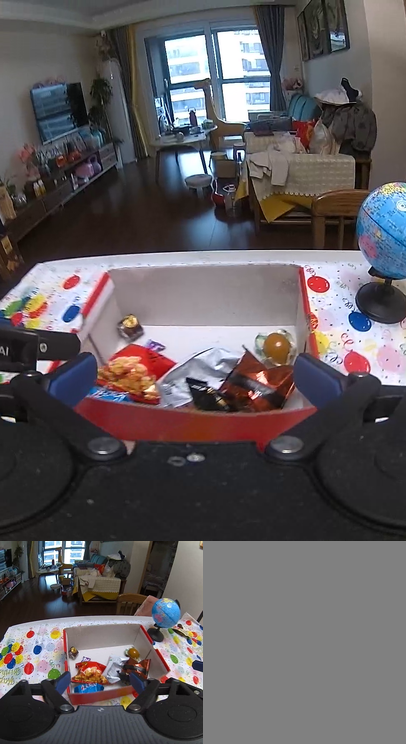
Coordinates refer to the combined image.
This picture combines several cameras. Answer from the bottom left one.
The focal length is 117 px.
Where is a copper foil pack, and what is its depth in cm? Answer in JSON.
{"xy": [137, 666], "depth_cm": 34.4}
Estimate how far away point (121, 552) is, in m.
1.611
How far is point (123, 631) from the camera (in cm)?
41.2
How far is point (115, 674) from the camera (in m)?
0.328
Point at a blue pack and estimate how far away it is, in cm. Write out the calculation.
Location: (88, 687)
Endpoints: (73, 689), (104, 688)
Apparent size = √((104 - 73)² + (689 - 688)²) = 31 px
True size ≈ 7.7 cm
Depth = focal length × true size / apparent size = 117 × 7.7 / 31 = 29.1 cm
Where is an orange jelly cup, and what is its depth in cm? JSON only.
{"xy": [133, 652], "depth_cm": 41.1}
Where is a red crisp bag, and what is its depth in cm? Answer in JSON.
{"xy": [90, 671], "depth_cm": 29.9}
